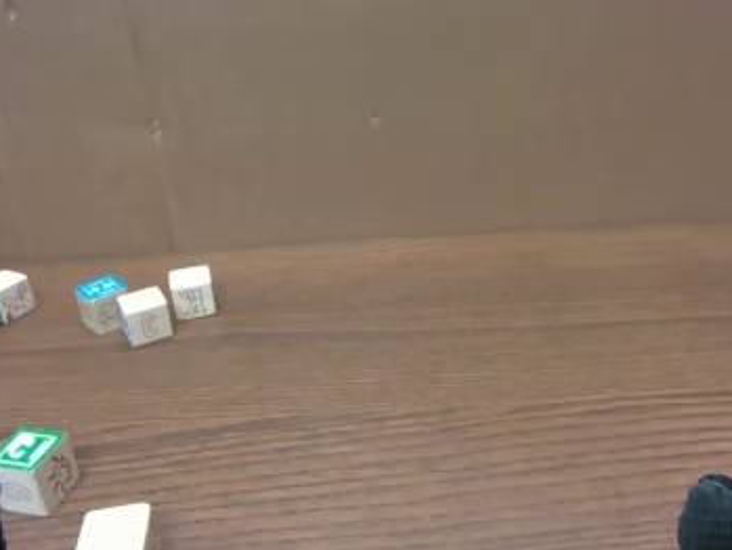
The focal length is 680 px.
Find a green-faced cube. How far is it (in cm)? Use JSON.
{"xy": [30, 467], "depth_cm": 33.6}
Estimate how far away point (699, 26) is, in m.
0.554
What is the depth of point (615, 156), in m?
0.601
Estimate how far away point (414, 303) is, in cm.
52.3
